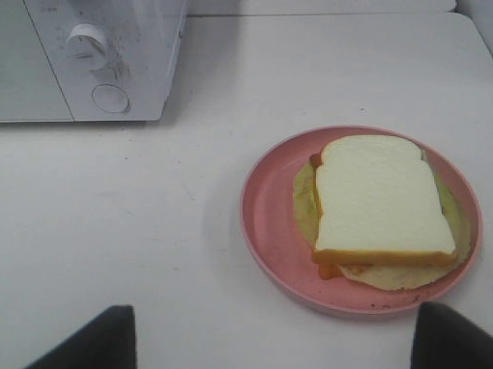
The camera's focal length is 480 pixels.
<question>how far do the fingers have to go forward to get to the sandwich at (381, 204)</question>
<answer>26.9 centimeters.</answer>
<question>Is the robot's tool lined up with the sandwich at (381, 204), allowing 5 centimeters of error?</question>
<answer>Nope.</answer>
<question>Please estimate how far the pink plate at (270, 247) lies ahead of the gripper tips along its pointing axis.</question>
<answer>28.9 centimeters.</answer>
